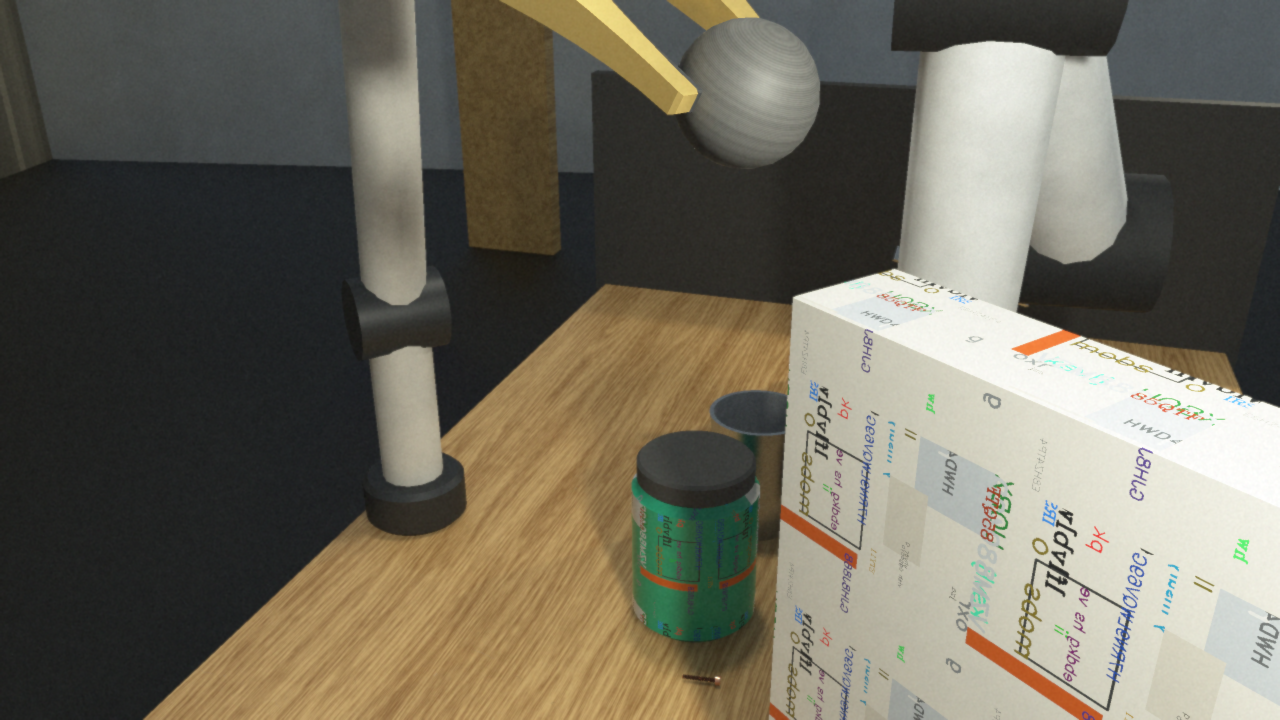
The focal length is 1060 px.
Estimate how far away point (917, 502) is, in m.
0.37
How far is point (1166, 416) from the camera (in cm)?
30.9
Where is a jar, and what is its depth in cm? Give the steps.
Pixel: (694, 535)
Edge pixels: (695, 430), (695, 641)
Size in pixels = 641 - 430 = 211 px
Real size ≈ 13.0 cm
Distance from the camera = focal length × real size / size in pixels = 1060 × 13.0 / 211 = 65.3 cm
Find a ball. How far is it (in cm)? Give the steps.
Pixel: (749, 93)
Edge pixels: (743, 168), (752, 17)
Size in pixels = √((752 - 743)² + (168 - 17)²) = 151 px
Real size ≈ 3.9 cm
Distance from the camera = focal length × real size / size in pixels = 1060 × 3.9 / 151 = 27.4 cm
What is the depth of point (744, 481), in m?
0.62
